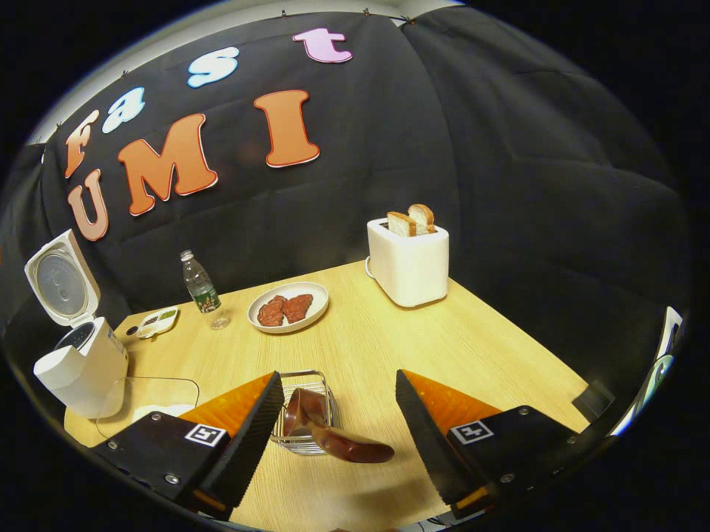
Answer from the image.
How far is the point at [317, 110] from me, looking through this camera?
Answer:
About 55.7 cm
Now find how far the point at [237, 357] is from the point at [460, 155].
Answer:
About 89.2 cm
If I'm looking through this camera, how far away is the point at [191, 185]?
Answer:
About 54.8 cm
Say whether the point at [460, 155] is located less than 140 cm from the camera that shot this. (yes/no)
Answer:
Yes
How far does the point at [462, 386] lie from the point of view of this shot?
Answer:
About 25.6 cm
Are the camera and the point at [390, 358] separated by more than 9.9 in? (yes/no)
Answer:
Yes
